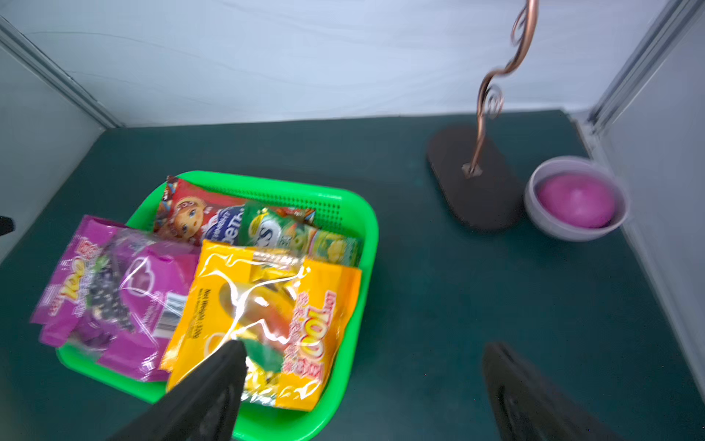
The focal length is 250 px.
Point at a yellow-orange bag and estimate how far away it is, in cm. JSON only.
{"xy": [275, 300], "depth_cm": 25.2}
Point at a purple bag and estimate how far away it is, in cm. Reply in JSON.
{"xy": [114, 299], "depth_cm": 28.2}
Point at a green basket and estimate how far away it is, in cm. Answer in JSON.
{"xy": [343, 212], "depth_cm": 35.9}
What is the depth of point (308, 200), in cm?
37.4
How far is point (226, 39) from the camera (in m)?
0.481
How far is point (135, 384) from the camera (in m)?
0.272
